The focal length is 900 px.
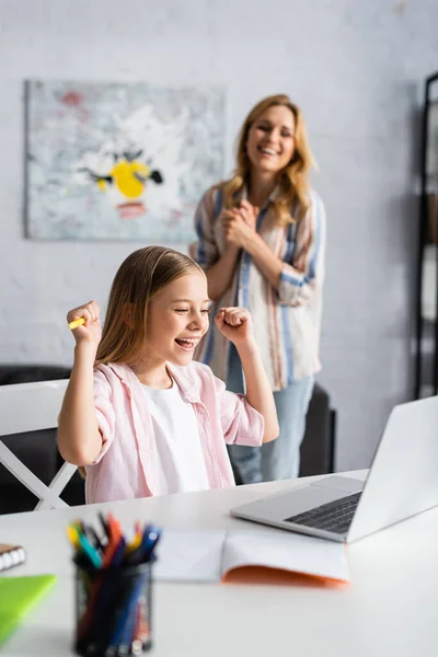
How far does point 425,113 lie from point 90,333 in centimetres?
279

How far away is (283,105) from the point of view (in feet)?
7.87

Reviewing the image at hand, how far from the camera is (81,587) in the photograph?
30.7 inches

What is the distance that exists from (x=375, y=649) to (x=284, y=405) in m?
1.54

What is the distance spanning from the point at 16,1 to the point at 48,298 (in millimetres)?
1122

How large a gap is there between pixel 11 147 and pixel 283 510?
2.59 metres

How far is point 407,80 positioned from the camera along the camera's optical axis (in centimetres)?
374

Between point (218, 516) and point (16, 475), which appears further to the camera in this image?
point (16, 475)

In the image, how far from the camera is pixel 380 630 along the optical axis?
0.87 meters

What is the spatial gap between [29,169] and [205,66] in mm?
808

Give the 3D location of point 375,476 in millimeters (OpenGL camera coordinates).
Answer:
(181, -172, -1041)

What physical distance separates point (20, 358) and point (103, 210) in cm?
67

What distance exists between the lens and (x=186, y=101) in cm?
354

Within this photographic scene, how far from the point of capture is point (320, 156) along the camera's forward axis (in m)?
3.69

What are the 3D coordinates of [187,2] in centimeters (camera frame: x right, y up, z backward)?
(-12, 127, -350)

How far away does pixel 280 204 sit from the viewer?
236 centimetres

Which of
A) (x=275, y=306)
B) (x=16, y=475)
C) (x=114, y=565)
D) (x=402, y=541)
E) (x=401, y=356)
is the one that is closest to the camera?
(x=114, y=565)

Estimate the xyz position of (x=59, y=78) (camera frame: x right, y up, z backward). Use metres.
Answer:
(-0.61, 0.96, -3.44)

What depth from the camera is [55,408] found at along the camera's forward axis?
1564mm

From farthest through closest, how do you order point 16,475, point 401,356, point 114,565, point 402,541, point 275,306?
point 401,356
point 275,306
point 16,475
point 402,541
point 114,565

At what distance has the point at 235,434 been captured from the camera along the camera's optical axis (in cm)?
158

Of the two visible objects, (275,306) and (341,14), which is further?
(341,14)

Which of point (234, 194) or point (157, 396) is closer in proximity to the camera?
point (157, 396)
